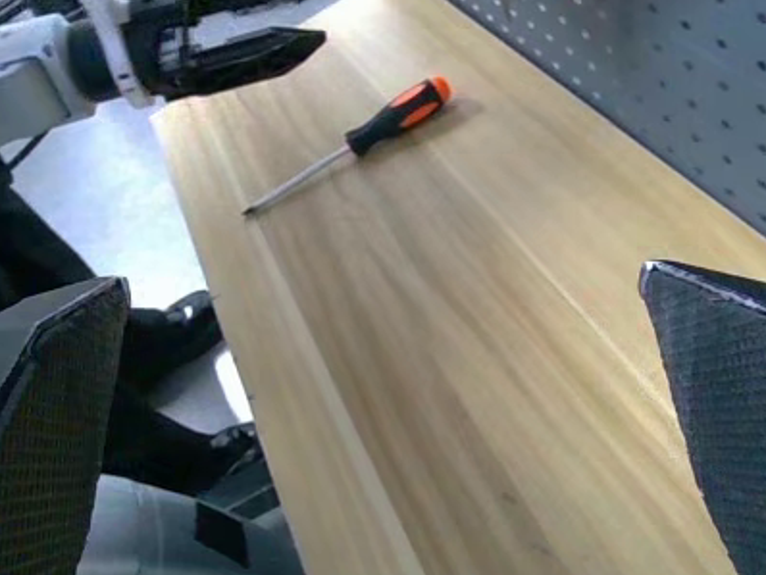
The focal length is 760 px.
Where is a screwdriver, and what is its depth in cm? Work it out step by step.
Location: (426, 97)
Opposite edges: (250, 204), (448, 85)
Size in the image = sqrt((448 - 250)^2 + (204 - 85)^2) = 231 px
True size ≈ 17.7 cm
Distance from the camera = focal length * true size / size in the image = 760 * 17.7 / 231 = 58.2 cm
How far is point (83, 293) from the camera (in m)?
0.092
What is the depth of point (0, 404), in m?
0.068
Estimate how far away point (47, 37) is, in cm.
41.7
